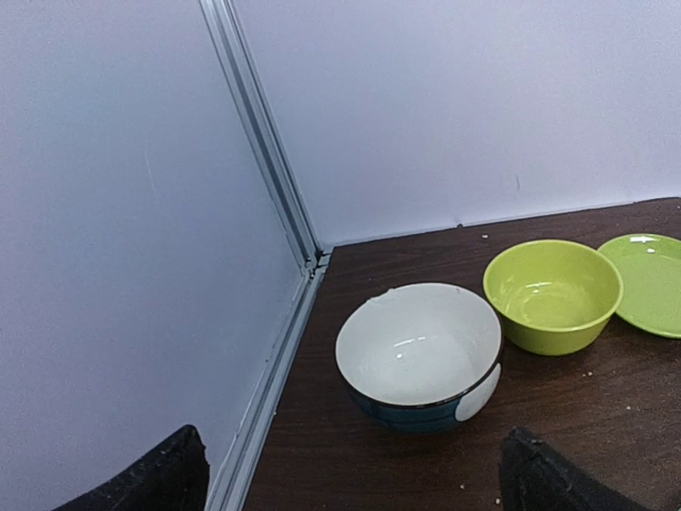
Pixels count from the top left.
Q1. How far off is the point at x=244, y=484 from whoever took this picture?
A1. about 9.0 inches

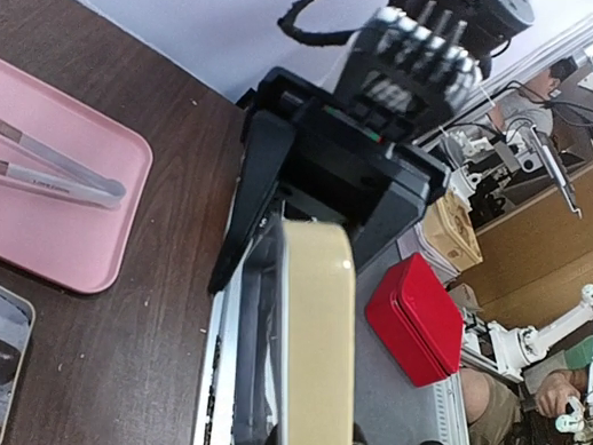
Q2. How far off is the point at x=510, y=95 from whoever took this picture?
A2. about 25.3 inches

